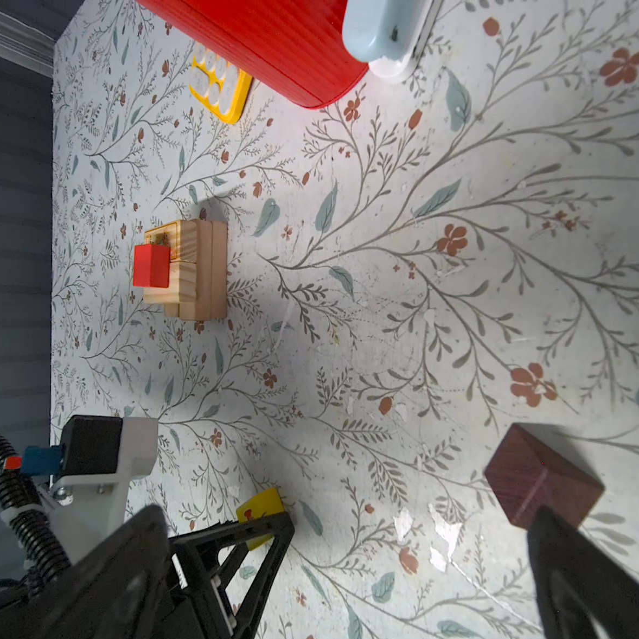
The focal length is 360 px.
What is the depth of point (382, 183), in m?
0.21
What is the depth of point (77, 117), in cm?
54.1
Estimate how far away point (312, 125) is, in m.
0.25
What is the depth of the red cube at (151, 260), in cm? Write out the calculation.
Physical size ≈ 3.0 cm
Endpoints: (150, 286), (152, 244)
Size in pixels = √((152 − 150)² + (286 − 244)²) = 42 px
Distance from the camera = focal length × physical size ÷ size in pixels = 360 × 3.0 ÷ 42 = 25.7 cm
